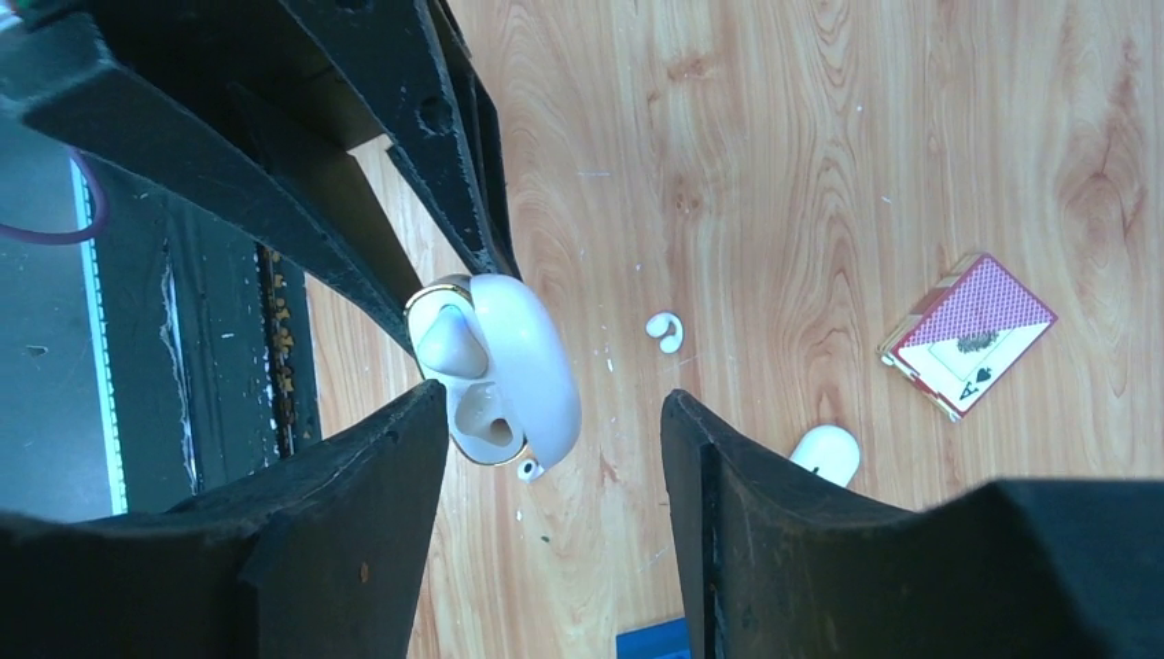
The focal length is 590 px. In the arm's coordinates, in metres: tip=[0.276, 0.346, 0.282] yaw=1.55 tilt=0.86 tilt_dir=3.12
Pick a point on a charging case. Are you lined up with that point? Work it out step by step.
Charging case: at (486, 343)
Where the gripper would land if lowered vertically: (552, 397)
Gap right in the image: about -0.016 m
Gap up in the image: about 0.014 m
Image right, in the arm's axes = (cos(yaw), sin(yaw)) = (cos(1.55), sin(1.55)) = (0.021, 1.000)
Image up, in the arm's axes = (-sin(yaw), cos(yaw)) = (-1.000, 0.021)
Move = gap right * image right + gap up * image up = -0.016 * (0.021, 1.000) + 0.014 * (-1.000, 0.021) = (-0.014, -0.016) m
Target = tip + move = (0.276, 0.346) + (-0.014, -0.016) = (0.262, 0.330) m
Distance to move = sqrt((-0.014)^2 + (-0.016)^2) = 0.021 m
Lined up (within 0.02 m)? 0.021 >= 0.02, so no
